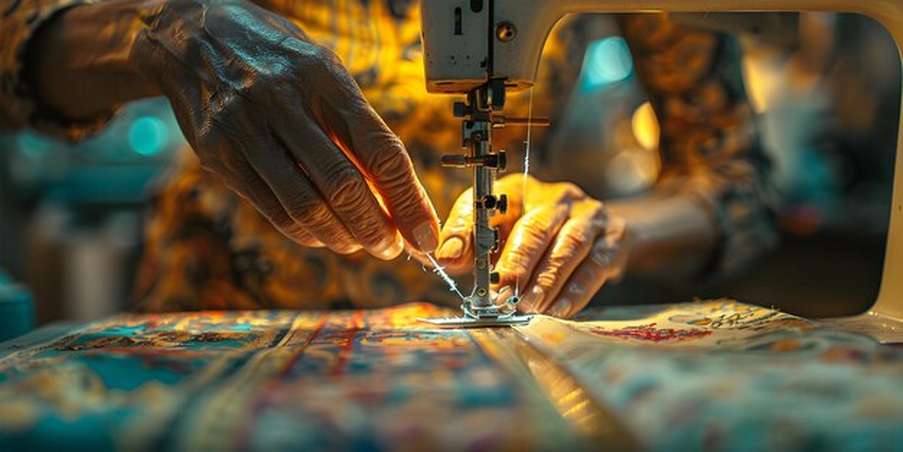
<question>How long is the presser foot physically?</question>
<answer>Roughly 4.5 cm.</answer>
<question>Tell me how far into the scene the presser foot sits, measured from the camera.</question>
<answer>Roughly 48.8 cm from the viewpoint.</answer>
